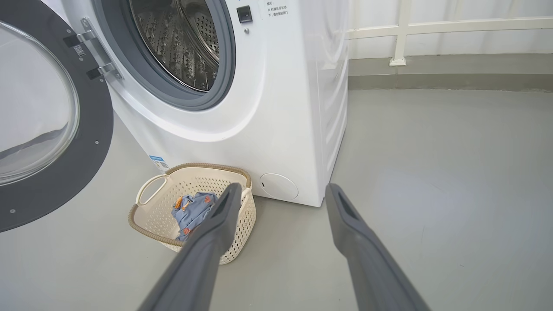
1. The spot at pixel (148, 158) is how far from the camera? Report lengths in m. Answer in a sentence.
In this image, the depth of the spot at pixel (148, 158) is roughly 0.908 m.
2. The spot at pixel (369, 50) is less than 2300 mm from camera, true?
Yes.
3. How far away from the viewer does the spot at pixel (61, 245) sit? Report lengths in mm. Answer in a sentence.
The estimated depth of the spot at pixel (61, 245) from the camera is 624 mm.
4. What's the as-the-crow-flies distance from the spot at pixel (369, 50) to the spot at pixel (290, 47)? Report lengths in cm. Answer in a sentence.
Measured point to point, the spot at pixel (369, 50) and the spot at pixel (290, 47) are 89.2 cm apart.
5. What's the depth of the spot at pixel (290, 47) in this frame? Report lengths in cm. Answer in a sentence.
The distance between the lens and the spot at pixel (290, 47) is 30.1 cm.
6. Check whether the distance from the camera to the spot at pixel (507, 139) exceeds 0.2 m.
Yes.
